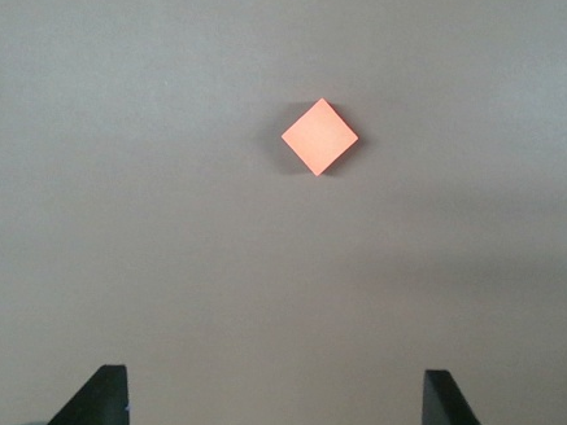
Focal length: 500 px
<question>what depth is the spot at <458, 165> at
[inches]</question>
<answer>Approx. 23.6 inches.</answer>
<question>From the camera, how far is the spot at <160, 310>, in inches?</question>
<answer>Approx. 25.9 inches.</answer>
<question>I'm wondering how far the spot at <265, 36> is from the spot at <518, 213>. [inches]</question>
<answer>Approx. 14.7 inches.</answer>
